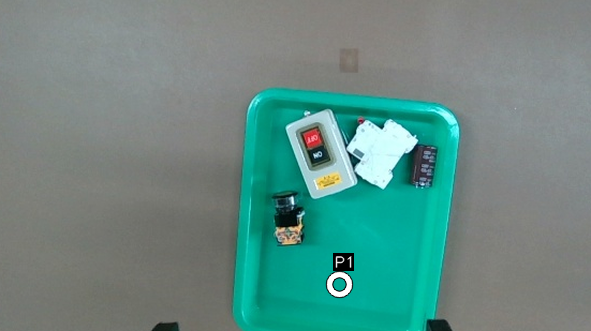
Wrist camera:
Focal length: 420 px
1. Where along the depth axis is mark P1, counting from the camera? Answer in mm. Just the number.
561
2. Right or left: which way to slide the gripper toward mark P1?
right
